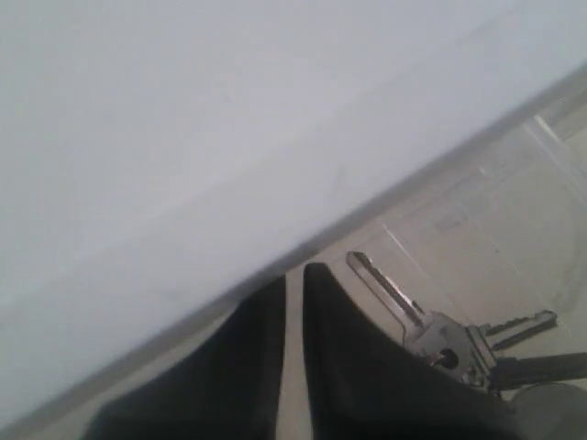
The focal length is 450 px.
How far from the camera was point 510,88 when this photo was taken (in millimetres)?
108

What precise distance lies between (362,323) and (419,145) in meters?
0.04

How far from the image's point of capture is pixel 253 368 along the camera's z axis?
0.223 ft

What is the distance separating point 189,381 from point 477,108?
3.37 inches

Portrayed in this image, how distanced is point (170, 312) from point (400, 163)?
0.06m

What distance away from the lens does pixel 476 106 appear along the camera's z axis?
10.6 cm

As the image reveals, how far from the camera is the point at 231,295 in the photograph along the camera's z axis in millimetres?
94

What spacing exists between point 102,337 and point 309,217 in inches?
1.86

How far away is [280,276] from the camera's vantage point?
0.346 feet

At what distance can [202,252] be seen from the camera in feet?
0.30

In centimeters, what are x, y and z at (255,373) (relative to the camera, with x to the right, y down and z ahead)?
(-0.5, 2.5, 6.6)

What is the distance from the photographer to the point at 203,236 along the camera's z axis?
0.09m

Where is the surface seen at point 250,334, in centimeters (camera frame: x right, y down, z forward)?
(-0.7, 2.4, 8.2)

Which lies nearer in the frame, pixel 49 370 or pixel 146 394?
pixel 146 394

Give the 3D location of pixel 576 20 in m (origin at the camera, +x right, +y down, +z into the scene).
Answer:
(0.071, -0.045, 0.113)

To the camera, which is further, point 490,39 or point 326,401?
point 490,39

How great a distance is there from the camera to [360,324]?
83 mm

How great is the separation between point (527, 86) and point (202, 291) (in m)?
0.09

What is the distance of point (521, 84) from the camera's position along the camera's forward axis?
0.11 m

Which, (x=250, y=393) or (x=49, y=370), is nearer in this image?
(x=250, y=393)

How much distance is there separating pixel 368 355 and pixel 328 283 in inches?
1.17
